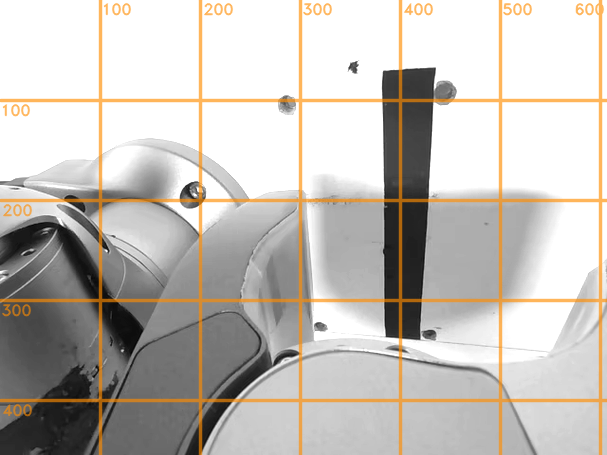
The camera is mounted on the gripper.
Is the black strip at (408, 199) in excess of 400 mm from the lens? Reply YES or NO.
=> NO
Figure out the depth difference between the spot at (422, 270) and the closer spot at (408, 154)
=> about 31 mm
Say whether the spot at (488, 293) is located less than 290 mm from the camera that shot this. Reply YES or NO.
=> YES
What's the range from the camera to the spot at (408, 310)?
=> about 208 mm
